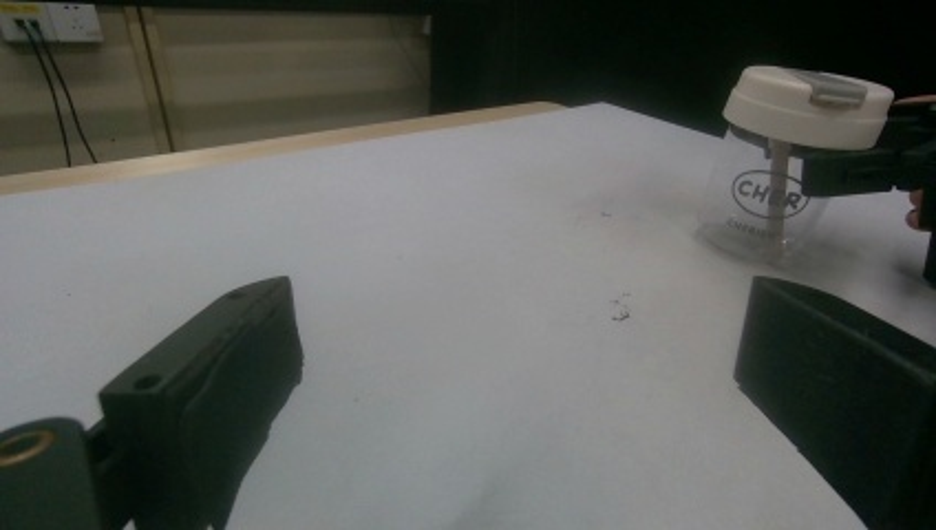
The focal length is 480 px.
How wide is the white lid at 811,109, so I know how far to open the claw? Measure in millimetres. I'd put it at 43 millimetres.
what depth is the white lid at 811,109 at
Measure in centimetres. It's roughly 27 centimetres from the lens.
